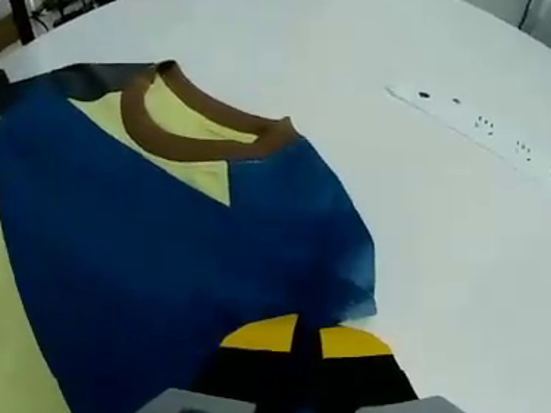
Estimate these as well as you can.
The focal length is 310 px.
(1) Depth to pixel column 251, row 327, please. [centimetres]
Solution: 10 centimetres.
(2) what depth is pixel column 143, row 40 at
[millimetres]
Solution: 272 millimetres.
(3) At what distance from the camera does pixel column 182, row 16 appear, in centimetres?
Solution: 31 centimetres.
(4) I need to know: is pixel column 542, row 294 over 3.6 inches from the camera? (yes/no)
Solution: Yes.
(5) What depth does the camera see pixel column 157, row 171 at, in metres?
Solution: 0.16 metres.
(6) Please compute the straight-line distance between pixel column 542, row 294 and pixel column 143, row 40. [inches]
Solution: 16 inches.
